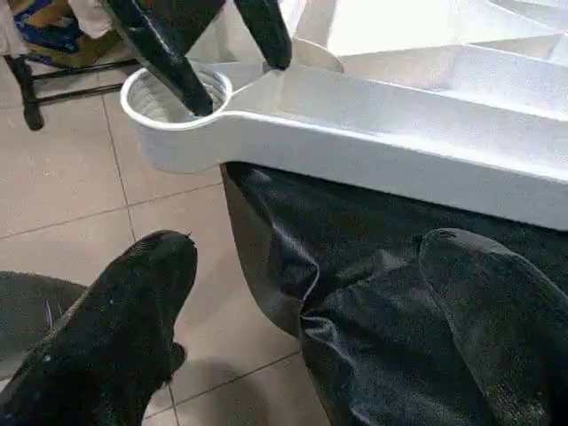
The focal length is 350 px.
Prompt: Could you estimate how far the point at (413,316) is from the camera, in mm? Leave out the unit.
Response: 174

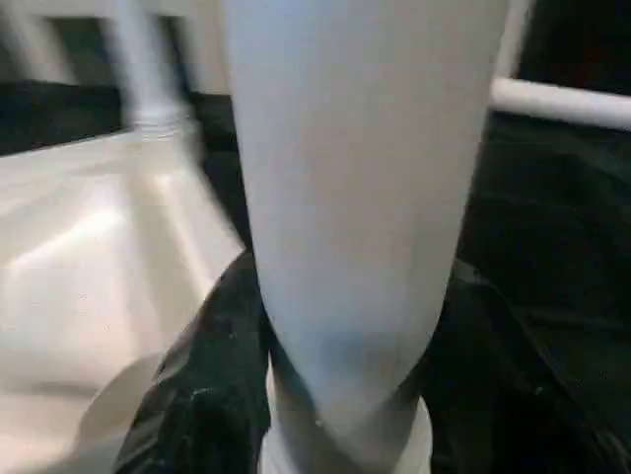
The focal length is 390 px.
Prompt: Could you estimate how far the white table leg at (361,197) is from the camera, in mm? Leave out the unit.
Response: 54

